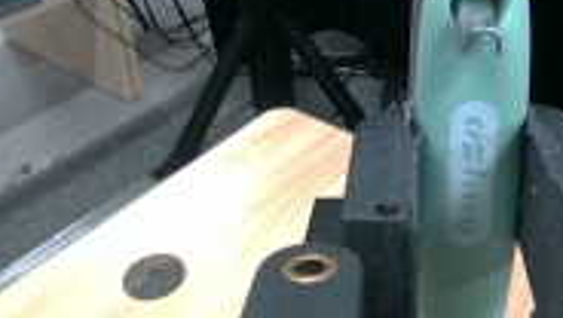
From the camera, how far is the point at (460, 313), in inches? 5.0
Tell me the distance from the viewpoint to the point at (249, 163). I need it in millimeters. 680
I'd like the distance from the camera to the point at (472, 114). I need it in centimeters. 10.0
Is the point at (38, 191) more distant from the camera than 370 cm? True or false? false
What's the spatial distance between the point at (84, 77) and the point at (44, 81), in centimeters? 10.3
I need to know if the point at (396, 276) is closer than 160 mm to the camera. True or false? true
